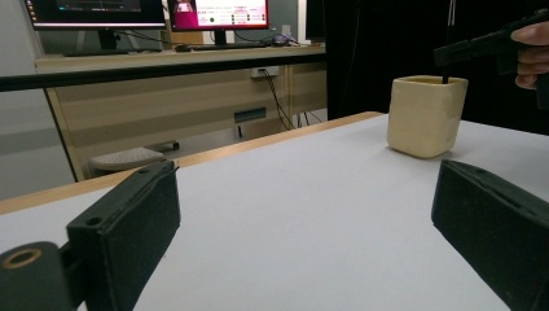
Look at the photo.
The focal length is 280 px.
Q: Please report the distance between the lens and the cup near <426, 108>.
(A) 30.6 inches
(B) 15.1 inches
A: B
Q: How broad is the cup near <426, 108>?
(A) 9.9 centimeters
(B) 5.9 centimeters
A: A
